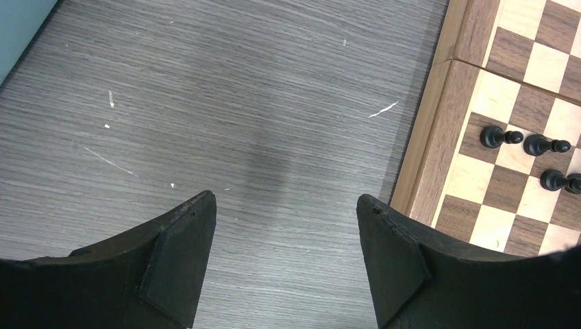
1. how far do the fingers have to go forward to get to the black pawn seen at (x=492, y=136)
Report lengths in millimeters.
59 mm.
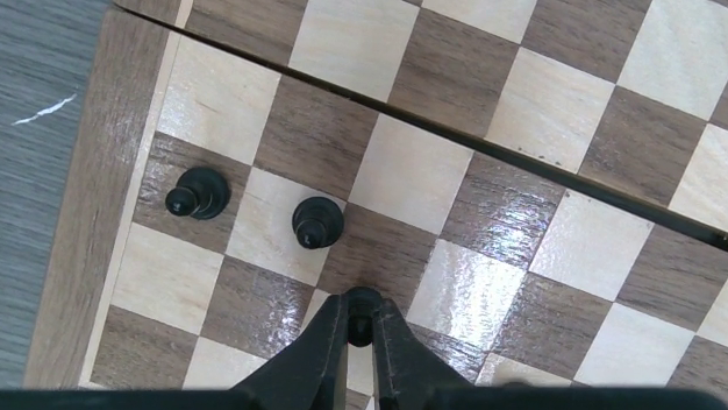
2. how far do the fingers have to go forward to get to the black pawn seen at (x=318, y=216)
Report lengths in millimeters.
19 mm.
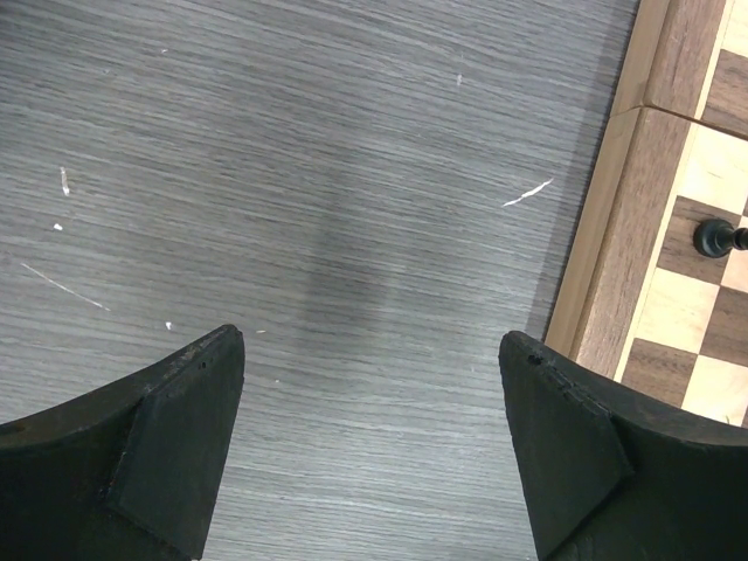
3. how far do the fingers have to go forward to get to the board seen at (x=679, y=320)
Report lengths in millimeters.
37 mm.
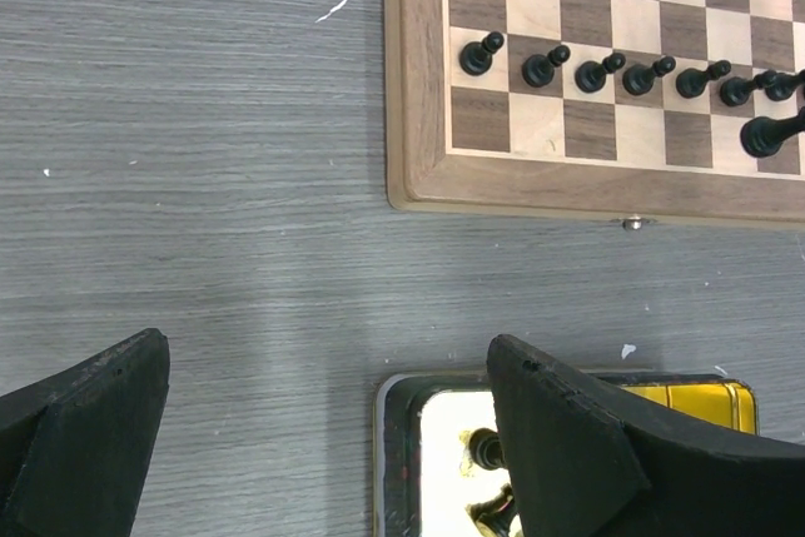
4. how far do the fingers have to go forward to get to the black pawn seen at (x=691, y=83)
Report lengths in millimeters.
178 mm.
